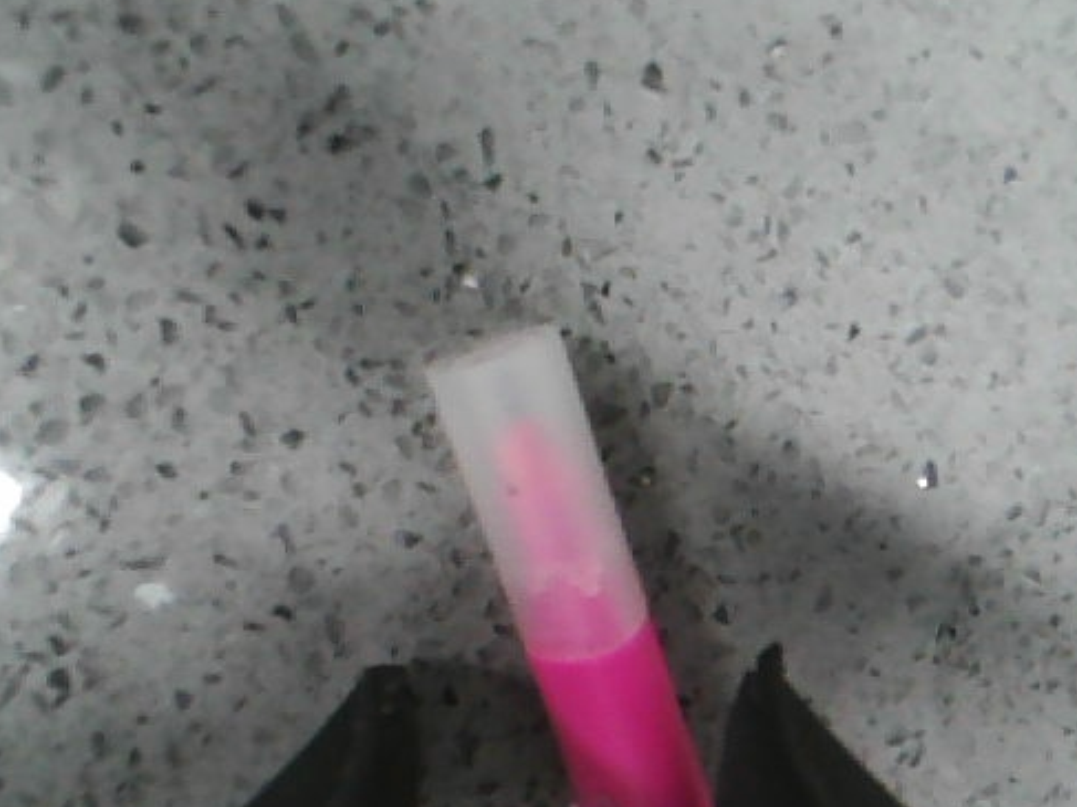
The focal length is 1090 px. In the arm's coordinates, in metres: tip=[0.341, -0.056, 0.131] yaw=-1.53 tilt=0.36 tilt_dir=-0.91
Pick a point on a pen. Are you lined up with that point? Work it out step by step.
Pen: at (591, 715)
Going straight down, the gripper lands at: (557, 720)
Error right in the image ~ 0.003 m
Error up in the image ~ 0.002 m
Image right, in the arm's axes = (cos(yaw), sin(yaw)) = (cos(-1.53), sin(-1.53)) = (0.041, -0.999)
Image up, in the arm's axes = (-sin(yaw), cos(yaw)) = (0.999, 0.041)
Move = error right * image right + error up * image up = 0.003 * (0.041, -0.999) + 0.002 * (0.999, 0.041) = (0.002, -0.003) m
Goal = tip + move = (0.341, -0.056) + (0.002, -0.003) = (0.343, -0.059) m
Distance to move = sqrt(0.002**2 + (-0.003)**2) = 0.004 m
Lined up (within 0.02 m)? 0.004 < 0.02, so yes
